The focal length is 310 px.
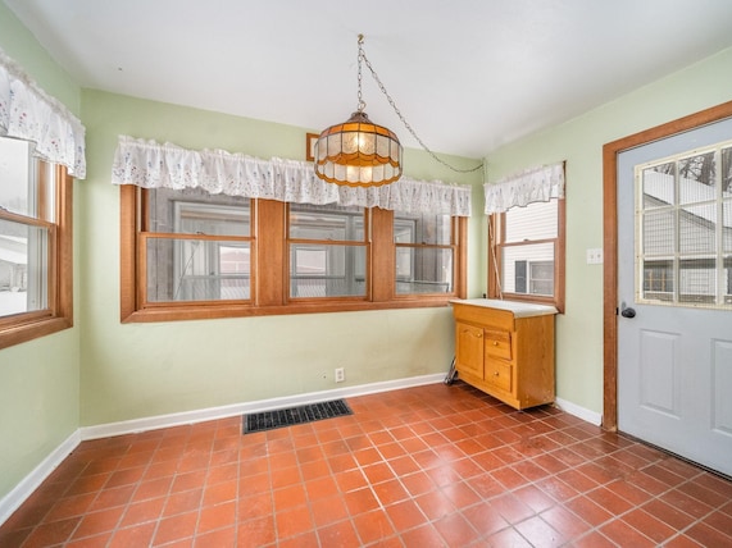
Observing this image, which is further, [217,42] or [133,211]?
[133,211]

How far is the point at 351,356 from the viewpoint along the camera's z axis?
299cm

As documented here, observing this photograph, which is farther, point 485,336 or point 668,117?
point 485,336

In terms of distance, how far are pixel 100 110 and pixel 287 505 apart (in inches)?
115

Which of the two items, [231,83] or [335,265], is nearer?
[231,83]

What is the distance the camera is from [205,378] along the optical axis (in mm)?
2573

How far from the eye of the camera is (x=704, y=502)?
5.07ft

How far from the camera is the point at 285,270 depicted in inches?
111

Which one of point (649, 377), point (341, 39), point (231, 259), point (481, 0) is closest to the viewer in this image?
point (481, 0)

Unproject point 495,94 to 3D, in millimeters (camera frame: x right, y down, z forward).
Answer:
(955, -1317, 2244)

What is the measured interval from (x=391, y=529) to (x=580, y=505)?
99 centimetres

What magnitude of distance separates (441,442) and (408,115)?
8.38 ft

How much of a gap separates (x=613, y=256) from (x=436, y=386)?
1.97 metres

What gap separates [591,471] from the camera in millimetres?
1811

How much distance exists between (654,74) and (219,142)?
3169 millimetres

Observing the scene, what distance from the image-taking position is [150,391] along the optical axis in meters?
2.45

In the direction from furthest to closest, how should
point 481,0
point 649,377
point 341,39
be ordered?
point 649,377 → point 341,39 → point 481,0

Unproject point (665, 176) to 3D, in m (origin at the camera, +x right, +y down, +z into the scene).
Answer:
(2.03, -0.66, 2.02)

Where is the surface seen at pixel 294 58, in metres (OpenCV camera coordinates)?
(-0.43, -1.32, 1.92)

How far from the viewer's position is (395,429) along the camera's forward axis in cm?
236

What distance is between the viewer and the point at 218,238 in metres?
2.65

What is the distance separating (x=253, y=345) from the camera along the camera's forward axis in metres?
2.70

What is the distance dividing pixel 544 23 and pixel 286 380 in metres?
3.03
